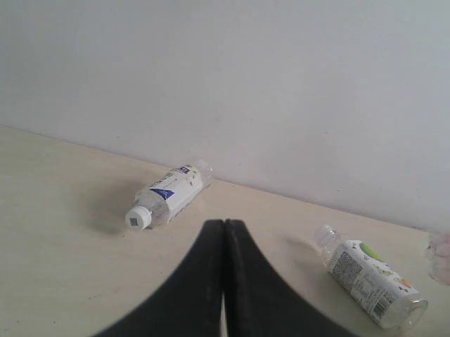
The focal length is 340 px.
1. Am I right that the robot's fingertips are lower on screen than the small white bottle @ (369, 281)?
No.
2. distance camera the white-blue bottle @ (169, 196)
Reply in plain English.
48 cm, roughly.
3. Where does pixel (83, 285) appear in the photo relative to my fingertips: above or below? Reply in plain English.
Pixel (83, 285) appears below the fingertips in the photo.
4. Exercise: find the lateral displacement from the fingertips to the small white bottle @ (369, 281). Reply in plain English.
Around 20 cm to the right.
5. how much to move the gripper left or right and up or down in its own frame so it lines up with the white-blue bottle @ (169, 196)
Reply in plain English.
Shift 8 cm to the left and 15 cm down.
